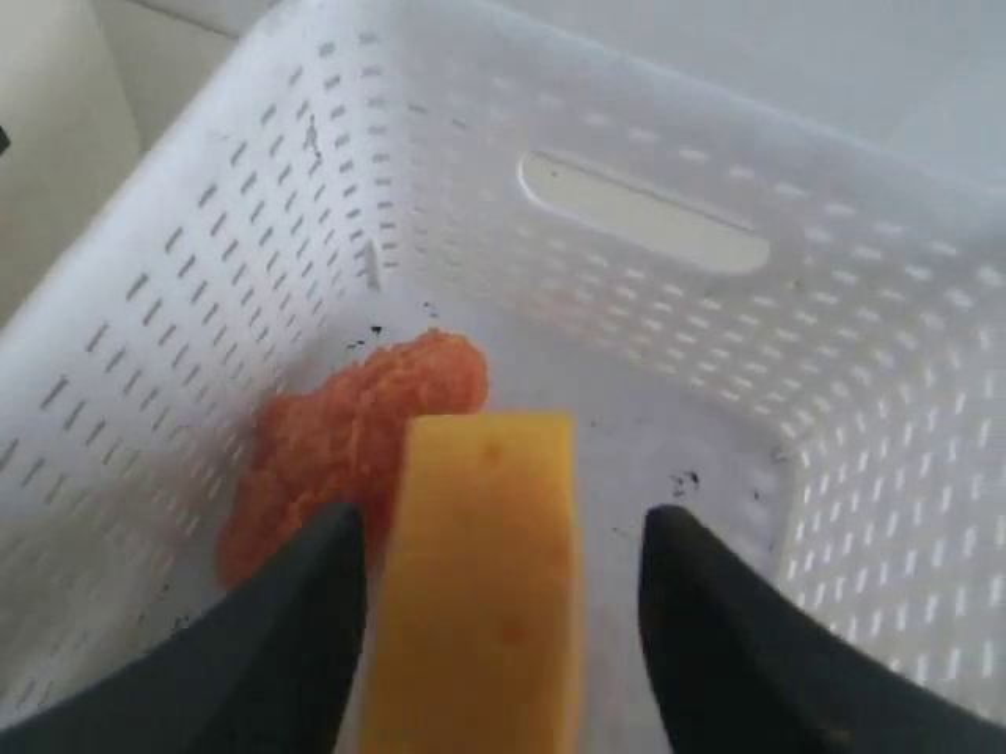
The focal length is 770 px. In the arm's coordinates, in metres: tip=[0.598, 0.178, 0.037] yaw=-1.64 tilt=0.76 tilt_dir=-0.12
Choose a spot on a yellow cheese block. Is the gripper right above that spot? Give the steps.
Yellow cheese block: pixel (480, 613)
Where the gripper would land: (509, 563)
Error right in the picture: about -0.005 m
Error up in the picture: about -0.007 m
Picture right, in the arm's axes = (cos(yaw), sin(yaw)) = (cos(-1.64), sin(-1.64)) = (-0.069, -0.998)
Picture up, in the arm's axes = (-sin(yaw), cos(yaw)) = (0.998, -0.069)
Move = error right * picture right + error up * picture up = -0.005 * (-0.069, -0.998) + (-0.007) * (0.998, -0.069) = (-0.007, 0.005) m
New position = tip + move = (0.598, 0.178) + (-0.007, 0.005) = (0.591, 0.183) m
Distance to move = sqrt((-0.007)^2 + 0.005^2) = 0.009 m
Lined up (within 0.02 m)? 0.009 < 0.02, so yes
